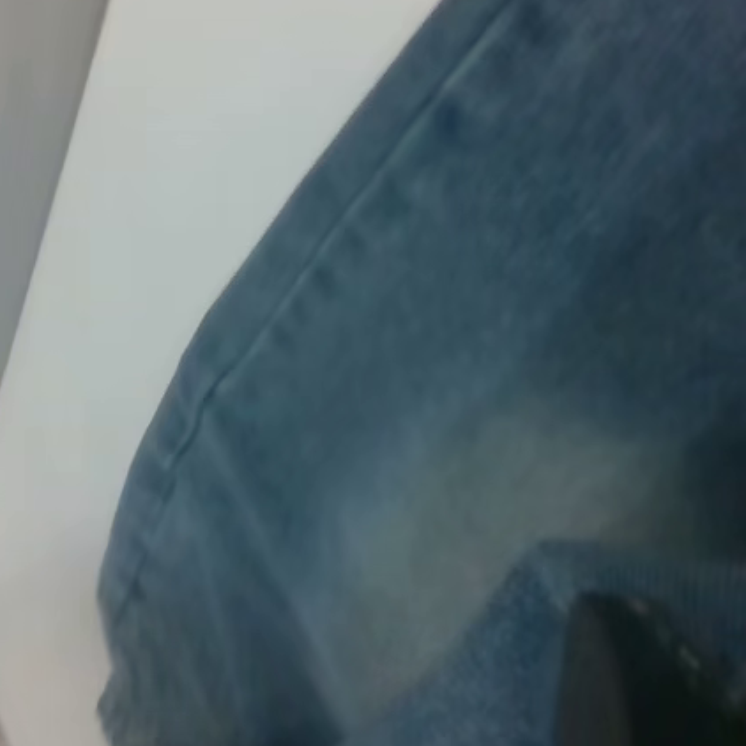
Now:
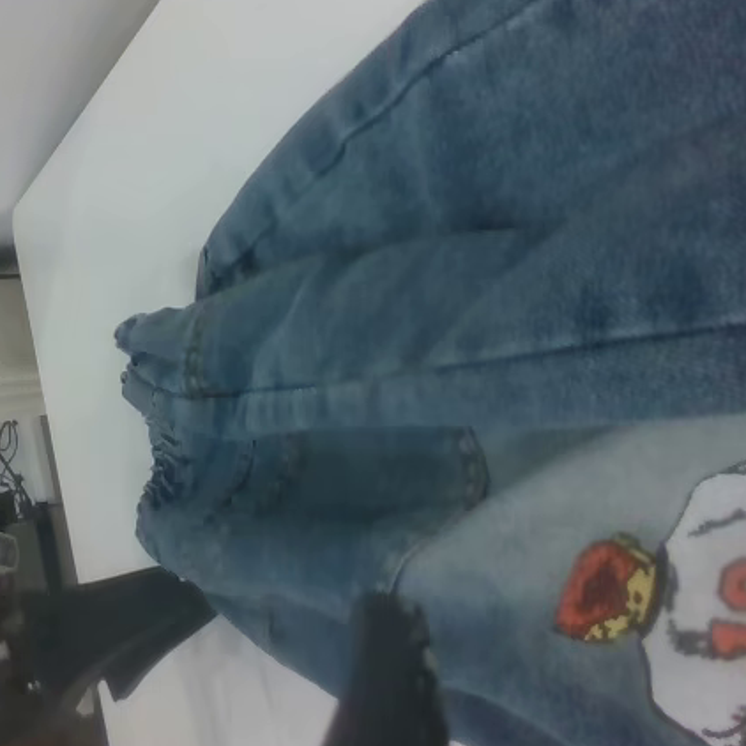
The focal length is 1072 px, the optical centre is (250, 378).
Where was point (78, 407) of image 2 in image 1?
out of view
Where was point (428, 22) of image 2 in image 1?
[196, 368]
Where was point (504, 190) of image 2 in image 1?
[302, 488]
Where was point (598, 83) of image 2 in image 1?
[330, 393]
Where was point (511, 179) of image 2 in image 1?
[303, 479]
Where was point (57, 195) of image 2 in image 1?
out of view
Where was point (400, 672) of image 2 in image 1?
on the gripper
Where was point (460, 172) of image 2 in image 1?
[265, 481]
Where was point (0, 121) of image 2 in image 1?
out of view
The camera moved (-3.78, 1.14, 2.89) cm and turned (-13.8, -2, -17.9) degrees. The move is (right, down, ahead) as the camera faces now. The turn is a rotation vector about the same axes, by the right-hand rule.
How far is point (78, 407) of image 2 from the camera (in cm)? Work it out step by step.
Same point in image 1: out of view, so can't triangulate
Depth ≈ 80.7 cm
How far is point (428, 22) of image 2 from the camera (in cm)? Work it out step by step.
Same point in image 1: (196, 368)
Lens distortion: small
Corrected for the turn = (196, 368) rotated by (13.8, 2, 17.9) degrees = (279, 98)
Parallax in x = 279 - 428 = -149 px
Pixels from centre = 279 - 250 = 29 px
Depth = (focal length * move right - pixels from centre * move ahead) / parallax = (1072 * (-3.78) - 29 * 2.89) / (-149) = (-4052.16 - 83.81) / (-149) = -4135.97 / (-149) = 27.8 cm
